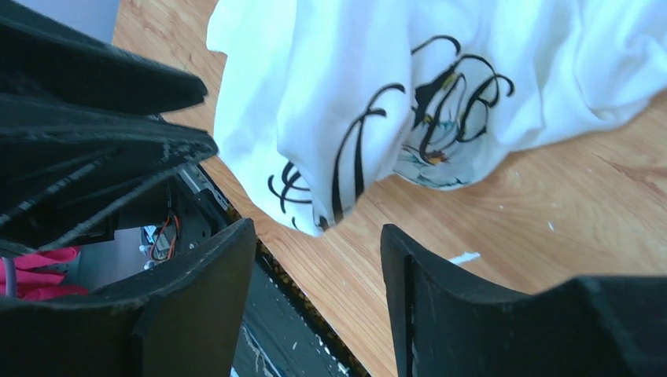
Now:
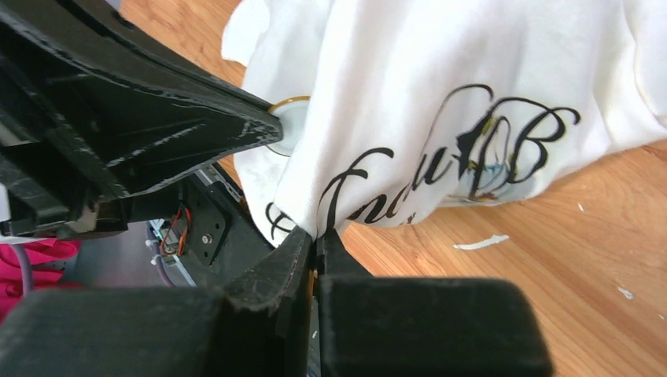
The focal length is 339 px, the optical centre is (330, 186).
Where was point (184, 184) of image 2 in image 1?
[173, 192]
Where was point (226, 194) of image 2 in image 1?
[213, 202]
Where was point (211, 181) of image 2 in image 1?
[199, 189]
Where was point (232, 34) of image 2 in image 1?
[216, 43]
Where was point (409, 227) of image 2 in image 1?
hidden
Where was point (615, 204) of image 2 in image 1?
[586, 223]
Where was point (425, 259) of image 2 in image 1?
hidden
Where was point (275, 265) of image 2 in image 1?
on the gripper
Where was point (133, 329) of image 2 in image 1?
on the gripper
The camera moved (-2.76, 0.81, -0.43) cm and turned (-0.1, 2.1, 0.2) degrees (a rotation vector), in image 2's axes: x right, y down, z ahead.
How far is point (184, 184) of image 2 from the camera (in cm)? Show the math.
In image 1: (173, 192)
Lens distortion: small
Corrected for the turn = (173, 192) rotated by (0.1, -2.1, -0.2) degrees = (158, 192)
Shift in x = 158 - 184 = -26 px
Pixels from centre = 158 - 330 = -172 px
Depth = (focal length × move right - pixels from centre × move ahead) / shift = (339 × (-2.76) - (-172) × (-0.43)) / (-26) = (-935.64 - 73.96) / (-26) = -1009.6 / (-26) = 38.8 cm
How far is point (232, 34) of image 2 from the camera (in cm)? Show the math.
In image 1: (216, 43)
Lens distortion: small
Corrected for the turn = (216, 43) rotated by (0.1, -2.1, -0.2) degrees = (201, 41)
Shift in x = 201 - 232 = -31 px
Pixels from centre = 201 - 330 = -129 px
Depth = (focal length × move right - pixels from centre × move ahead) / shift = (339 × (-2.76) - (-129) × (-0.43)) / (-31) = (-935.64 - 55.47) / (-31) = -991.11 / (-31) = 32.0 cm
